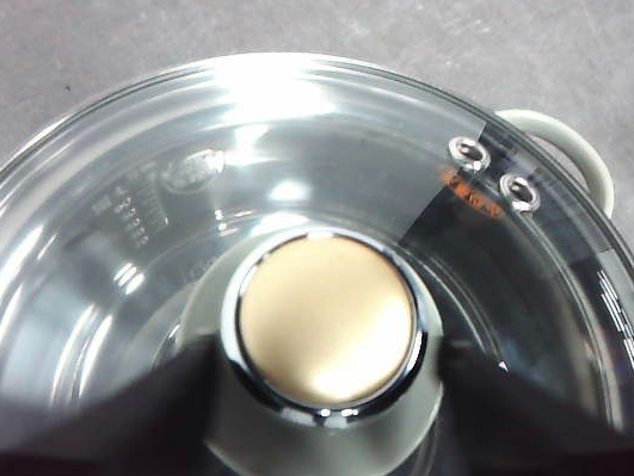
Q1. Would point [317, 327] be more than 2 inches from the camera in this shot? Return a boolean.
A1. true

Q2. From the camera's point of view, which is nearer: point [514, 433] or point [571, 242]?
A2. point [514, 433]

Q3. Give the depth of point [371, 453] relative to the camera. I need it in inches. Round it.
A3. 5 inches

Q4. i need the depth for point [232, 131]
I need it in inches. Round it.
A4. 8 inches

Q5. Depth estimate for point [201, 93], please. I need it in inches. Round it.
A5. 8 inches

Q6. What is the distance between the camera and point [4, 184], in inches? Round it.
A6. 7 inches

